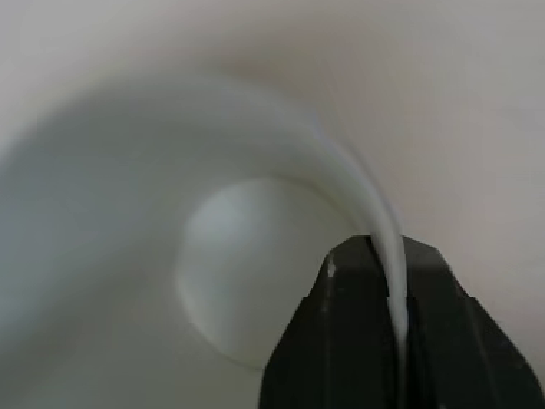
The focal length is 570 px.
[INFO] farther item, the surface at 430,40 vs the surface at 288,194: The surface at 430,40.
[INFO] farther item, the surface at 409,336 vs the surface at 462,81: The surface at 462,81.
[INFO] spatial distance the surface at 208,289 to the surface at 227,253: 1 cm.
